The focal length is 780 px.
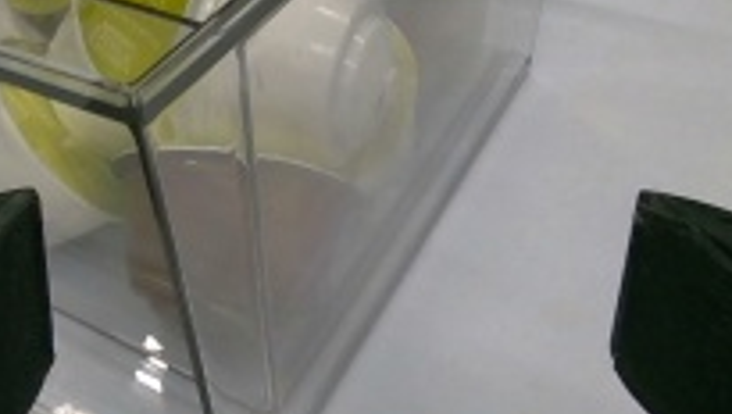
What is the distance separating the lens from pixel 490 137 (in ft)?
0.824

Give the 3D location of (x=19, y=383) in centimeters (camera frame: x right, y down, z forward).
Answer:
(-3.6, 1.8, 7.7)

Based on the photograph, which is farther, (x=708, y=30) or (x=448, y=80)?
(x=708, y=30)

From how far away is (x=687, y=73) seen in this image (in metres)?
0.278

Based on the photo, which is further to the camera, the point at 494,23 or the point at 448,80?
the point at 494,23

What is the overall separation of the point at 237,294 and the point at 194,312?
0.015m

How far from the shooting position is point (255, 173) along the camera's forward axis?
0.113m

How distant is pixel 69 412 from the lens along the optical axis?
176mm

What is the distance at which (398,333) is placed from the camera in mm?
196

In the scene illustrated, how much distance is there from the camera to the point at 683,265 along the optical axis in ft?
0.278

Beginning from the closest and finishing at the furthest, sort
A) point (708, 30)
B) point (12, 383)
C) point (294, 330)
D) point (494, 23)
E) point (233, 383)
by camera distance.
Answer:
1. point (12, 383)
2. point (233, 383)
3. point (294, 330)
4. point (494, 23)
5. point (708, 30)

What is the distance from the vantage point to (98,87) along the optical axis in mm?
81

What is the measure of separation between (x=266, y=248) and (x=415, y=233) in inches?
3.89

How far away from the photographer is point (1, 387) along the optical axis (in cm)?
7.3

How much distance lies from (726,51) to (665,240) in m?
0.228

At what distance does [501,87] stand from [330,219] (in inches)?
4.92

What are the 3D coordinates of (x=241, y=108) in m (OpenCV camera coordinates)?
(-0.017, -0.013, 0.102)
